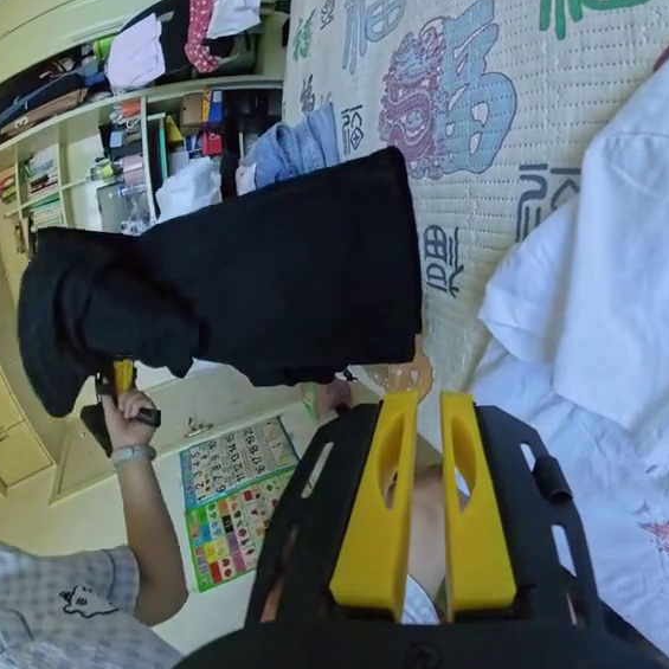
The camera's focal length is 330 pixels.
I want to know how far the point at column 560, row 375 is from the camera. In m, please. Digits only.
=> 0.173
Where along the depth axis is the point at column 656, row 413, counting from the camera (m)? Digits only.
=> 0.117
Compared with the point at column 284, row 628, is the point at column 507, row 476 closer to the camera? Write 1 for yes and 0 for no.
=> 0
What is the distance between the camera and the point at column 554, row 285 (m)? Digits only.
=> 0.166
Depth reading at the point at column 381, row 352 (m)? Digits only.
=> 0.377
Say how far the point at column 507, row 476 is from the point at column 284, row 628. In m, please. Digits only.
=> 0.061
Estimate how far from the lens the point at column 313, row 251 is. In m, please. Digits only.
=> 0.346
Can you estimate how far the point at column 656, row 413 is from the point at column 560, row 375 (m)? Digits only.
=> 0.064
